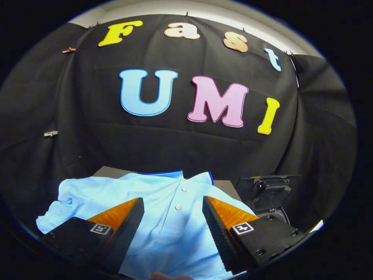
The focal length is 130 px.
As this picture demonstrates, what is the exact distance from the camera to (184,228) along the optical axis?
12.1cm

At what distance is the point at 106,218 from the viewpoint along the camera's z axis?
0.071 m

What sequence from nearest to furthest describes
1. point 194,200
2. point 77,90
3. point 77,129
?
1. point 194,200
2. point 77,90
3. point 77,129

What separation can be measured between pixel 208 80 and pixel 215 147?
484mm

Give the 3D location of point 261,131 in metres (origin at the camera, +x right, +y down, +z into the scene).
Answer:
(0.546, -0.078, 0.811)

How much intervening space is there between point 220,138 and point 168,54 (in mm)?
679

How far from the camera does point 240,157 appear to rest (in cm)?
85.4

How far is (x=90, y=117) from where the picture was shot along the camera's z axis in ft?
2.029

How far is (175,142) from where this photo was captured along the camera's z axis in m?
0.767

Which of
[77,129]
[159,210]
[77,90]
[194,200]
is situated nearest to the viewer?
[159,210]

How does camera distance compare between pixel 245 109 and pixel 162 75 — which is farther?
pixel 245 109

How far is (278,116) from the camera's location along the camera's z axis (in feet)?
2.587

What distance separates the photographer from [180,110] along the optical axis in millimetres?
710

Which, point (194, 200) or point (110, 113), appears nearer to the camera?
point (194, 200)

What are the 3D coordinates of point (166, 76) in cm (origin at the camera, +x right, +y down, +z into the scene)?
(-10.3, -40.9, 62.8)

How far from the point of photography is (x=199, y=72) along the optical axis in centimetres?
64.6

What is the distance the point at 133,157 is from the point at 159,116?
33.6cm

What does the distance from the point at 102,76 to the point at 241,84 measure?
856mm

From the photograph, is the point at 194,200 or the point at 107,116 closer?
the point at 194,200

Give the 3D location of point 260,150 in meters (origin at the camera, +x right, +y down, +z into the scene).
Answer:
(0.572, 0.083, 0.858)

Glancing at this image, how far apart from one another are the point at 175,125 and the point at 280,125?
2.698 feet

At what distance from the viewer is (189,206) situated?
16.1 centimetres

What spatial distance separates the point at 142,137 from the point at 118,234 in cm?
70.7
